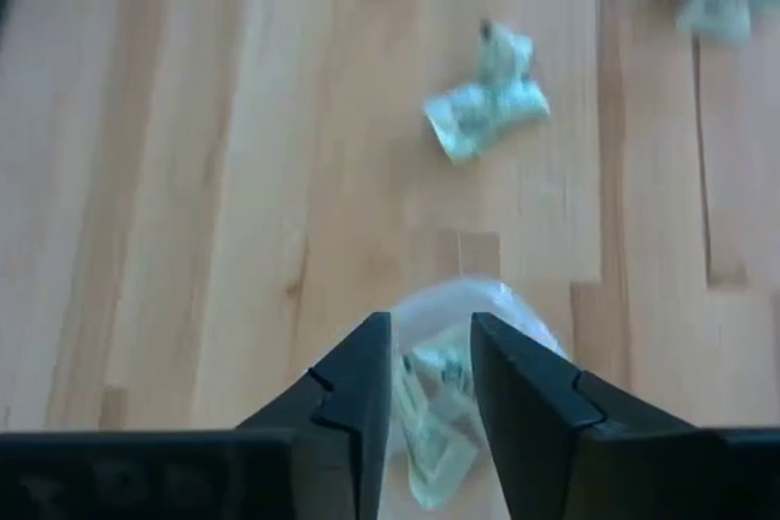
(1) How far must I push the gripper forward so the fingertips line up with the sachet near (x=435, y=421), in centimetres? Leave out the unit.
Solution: 5.7
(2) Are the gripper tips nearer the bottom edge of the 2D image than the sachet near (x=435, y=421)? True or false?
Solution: false
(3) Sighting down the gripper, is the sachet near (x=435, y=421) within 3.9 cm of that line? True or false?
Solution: false
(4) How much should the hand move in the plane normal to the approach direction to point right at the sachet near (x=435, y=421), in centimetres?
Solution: 0.5 right, then 7.1 down
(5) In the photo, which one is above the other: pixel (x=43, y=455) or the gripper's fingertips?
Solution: the gripper's fingertips
